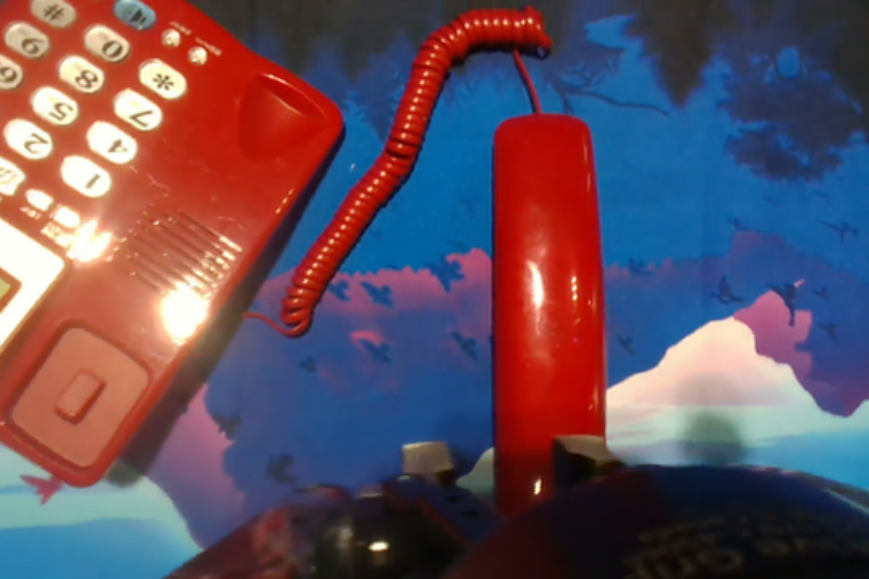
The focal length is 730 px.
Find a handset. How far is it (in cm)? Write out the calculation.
Location: (544, 288)
Edges: (492, 314), (603, 312)
Size in pixels = sqrt((603 - 492)^2 + (314 - 312)^2) = 111 px
Real size: about 4.8 cm
Distance from the camera = focal length * real size / size in pixels = 730 * 4.8 / 111 = 31.6 cm
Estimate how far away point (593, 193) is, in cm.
32.9
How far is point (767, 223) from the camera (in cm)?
35.7
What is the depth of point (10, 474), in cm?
36.1
